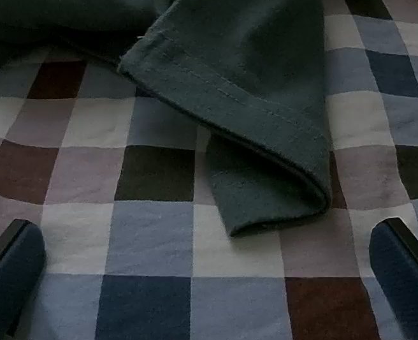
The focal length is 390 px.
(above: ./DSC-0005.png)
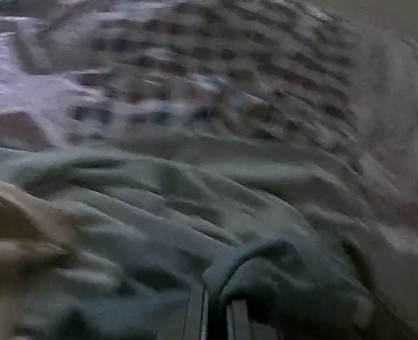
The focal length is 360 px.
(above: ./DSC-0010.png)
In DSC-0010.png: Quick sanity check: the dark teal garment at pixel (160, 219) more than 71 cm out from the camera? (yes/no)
No
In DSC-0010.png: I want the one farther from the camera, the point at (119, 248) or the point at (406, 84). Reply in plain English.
Comparing how far the point at (119, 248) and the point at (406, 84) are from the camera, the farther is the point at (406, 84).
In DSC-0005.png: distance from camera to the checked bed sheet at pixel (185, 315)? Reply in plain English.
The depth of the checked bed sheet at pixel (185, 315) is 10.2 cm.
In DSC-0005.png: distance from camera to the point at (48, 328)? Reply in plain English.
From the lens, the point at (48, 328) is about 9.8 cm away.
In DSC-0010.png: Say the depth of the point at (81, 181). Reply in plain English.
The camera's distance to the point at (81, 181) comes out to 43.1 cm.
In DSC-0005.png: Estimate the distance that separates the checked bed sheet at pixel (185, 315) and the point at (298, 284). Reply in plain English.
Measured in 3D, the distance from the checked bed sheet at pixel (185, 315) to the point at (298, 284) is 3.2 cm.
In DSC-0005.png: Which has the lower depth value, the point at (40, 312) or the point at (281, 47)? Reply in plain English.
Between the point at (40, 312) and the point at (281, 47), the one more in the foreground is the point at (40, 312).
